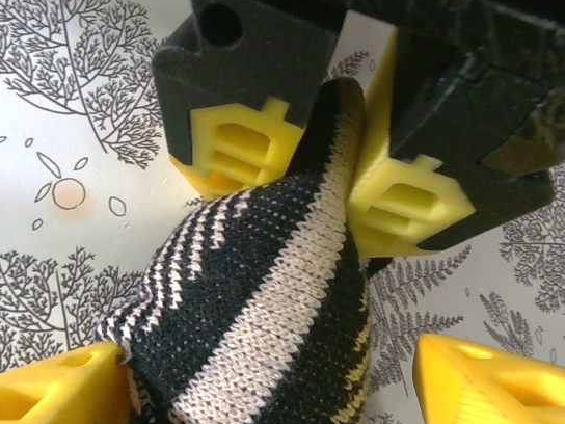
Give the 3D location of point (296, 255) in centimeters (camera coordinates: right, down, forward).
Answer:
(0.3, 0.8, 7.5)

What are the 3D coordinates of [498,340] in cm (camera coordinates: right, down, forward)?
(8.5, 5.0, 16.2)

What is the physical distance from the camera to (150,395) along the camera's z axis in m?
0.080

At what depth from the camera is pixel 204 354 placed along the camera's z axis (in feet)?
0.244

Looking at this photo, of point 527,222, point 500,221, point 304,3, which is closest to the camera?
point 304,3

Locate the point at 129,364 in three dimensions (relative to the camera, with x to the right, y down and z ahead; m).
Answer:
(-0.032, 0.032, 0.085)

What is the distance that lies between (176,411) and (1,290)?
0.064m

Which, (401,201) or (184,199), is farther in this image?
(184,199)

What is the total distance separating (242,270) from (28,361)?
2.81 inches

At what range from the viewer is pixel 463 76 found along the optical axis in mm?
45

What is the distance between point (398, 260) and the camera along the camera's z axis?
0.152 meters

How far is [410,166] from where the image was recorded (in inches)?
2.42

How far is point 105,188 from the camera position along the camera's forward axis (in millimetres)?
119

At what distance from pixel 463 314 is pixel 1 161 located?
0.541 feet

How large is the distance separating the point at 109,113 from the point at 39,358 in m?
0.072

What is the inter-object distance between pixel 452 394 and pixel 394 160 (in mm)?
47

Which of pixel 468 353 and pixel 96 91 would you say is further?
pixel 96 91

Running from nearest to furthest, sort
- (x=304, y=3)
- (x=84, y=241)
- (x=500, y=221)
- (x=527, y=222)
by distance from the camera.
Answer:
(x=304, y=3) < (x=500, y=221) < (x=84, y=241) < (x=527, y=222)

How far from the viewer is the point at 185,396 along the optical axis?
75mm

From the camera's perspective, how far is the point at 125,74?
127 mm

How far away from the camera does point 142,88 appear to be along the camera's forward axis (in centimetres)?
12.8

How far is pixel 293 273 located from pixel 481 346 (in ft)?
0.139
